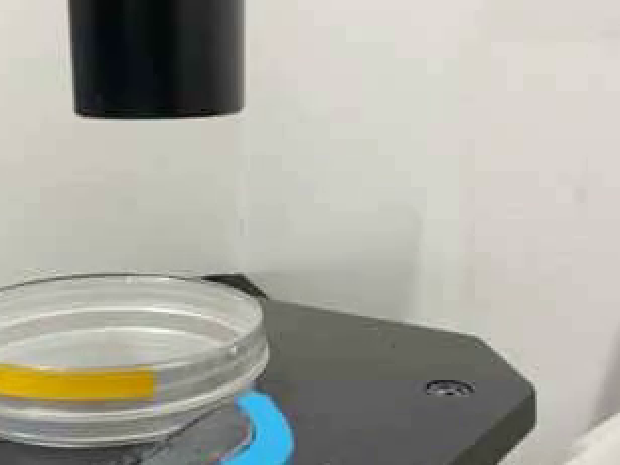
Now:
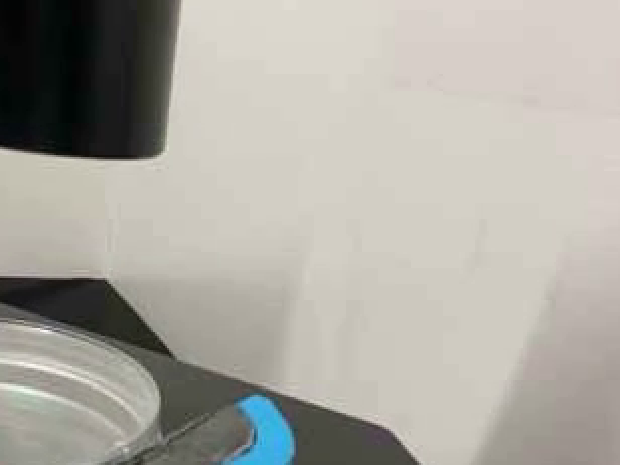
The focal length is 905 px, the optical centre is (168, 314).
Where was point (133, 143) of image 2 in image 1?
[216, 100]
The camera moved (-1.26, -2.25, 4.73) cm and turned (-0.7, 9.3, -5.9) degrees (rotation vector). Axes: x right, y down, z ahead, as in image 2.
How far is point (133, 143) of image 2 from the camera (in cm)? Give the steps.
Same point in image 1: (216, 100)
Lens distortion: small
Without the rotation = (216, 100) rotated by (0.7, -9.3, 5.9) degrees = (91, 86)
Shift in y = 86 - 143 = -57 px
Pixels from centre = 86 - 314 = -228 px
Depth = (focal length * move down - pixels from centre * move ahead) / shift = (905 * (-2.25) - (-228) * 4.73) / (-57) = (-2036.25 - (-1078.44)) / (-57) = -957.81 / (-57) = 16.8 cm
